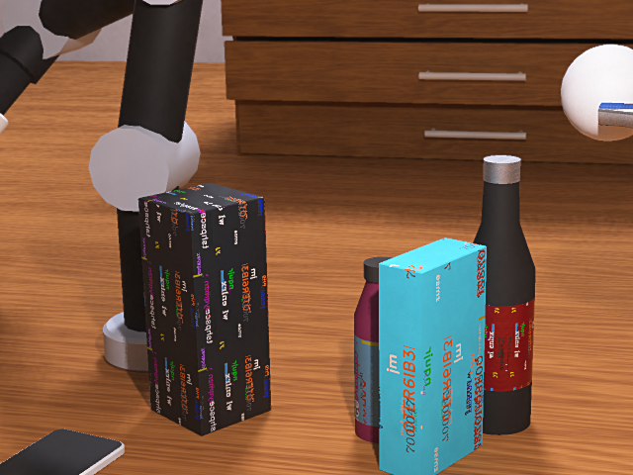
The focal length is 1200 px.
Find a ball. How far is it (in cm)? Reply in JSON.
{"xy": [596, 87], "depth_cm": 80.9}
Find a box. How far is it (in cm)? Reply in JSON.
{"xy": [206, 306], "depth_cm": 99.4}
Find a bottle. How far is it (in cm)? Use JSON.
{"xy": [506, 301], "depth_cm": 97.9}
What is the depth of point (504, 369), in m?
0.99
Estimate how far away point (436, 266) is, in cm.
89.6
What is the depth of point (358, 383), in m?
1.00
